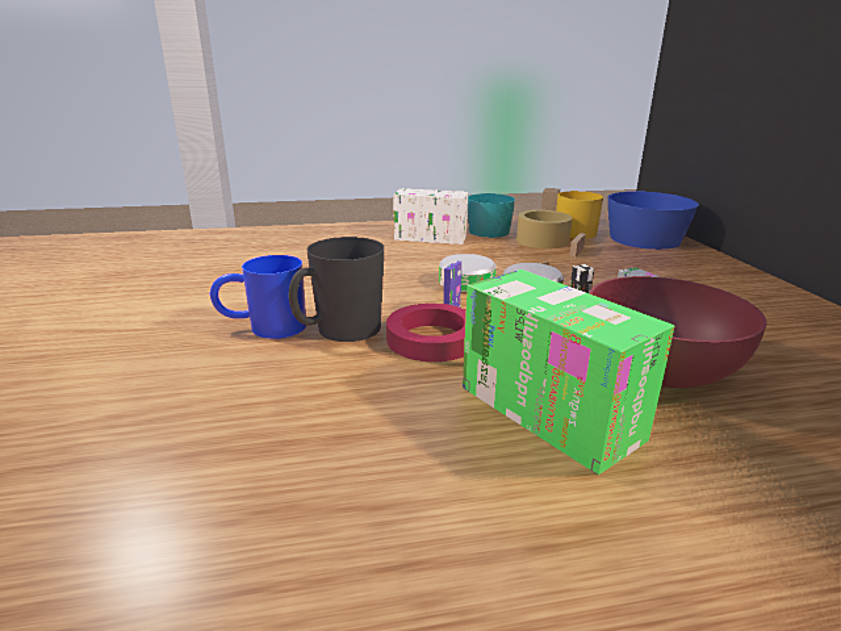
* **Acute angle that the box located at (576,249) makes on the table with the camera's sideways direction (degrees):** 61 deg
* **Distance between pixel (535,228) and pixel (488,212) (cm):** 9.9 centimetres
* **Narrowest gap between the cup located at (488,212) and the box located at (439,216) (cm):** 1.4 centimetres
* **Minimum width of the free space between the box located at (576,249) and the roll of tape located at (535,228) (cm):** 2.1 centimetres
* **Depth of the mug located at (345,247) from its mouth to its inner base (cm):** 10.1 centimetres
